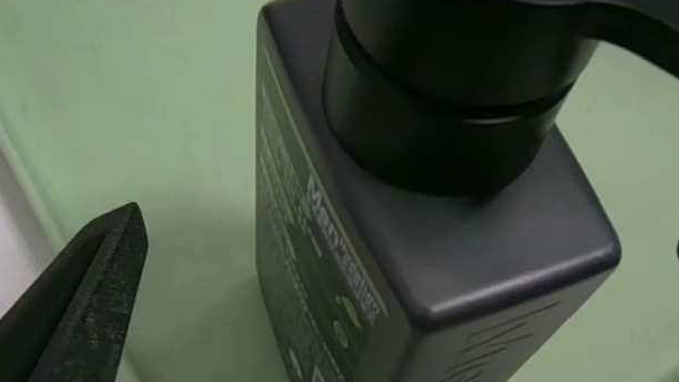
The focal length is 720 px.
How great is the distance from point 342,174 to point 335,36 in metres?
0.018

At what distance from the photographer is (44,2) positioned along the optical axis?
0.245 metres

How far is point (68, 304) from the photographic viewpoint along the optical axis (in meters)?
0.096

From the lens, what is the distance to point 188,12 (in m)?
0.249

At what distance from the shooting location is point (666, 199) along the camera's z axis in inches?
8.91

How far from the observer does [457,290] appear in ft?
0.290

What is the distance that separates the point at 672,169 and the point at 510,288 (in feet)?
0.555

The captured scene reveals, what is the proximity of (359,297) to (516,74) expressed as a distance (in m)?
0.040

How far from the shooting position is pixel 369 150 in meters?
0.094

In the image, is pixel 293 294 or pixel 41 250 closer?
pixel 293 294

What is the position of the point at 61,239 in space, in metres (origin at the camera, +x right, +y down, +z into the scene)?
(-0.074, 0.013, 0.192)

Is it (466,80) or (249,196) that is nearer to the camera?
(466,80)

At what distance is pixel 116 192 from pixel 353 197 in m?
0.131

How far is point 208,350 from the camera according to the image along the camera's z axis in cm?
18.6

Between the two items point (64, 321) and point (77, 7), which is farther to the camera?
point (77, 7)

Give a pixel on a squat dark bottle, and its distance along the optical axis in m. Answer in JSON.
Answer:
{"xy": [422, 292], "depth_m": 0.088}

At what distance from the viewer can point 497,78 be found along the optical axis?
78mm

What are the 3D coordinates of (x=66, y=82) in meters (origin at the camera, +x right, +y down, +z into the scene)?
(-0.085, -0.033, 0.228)
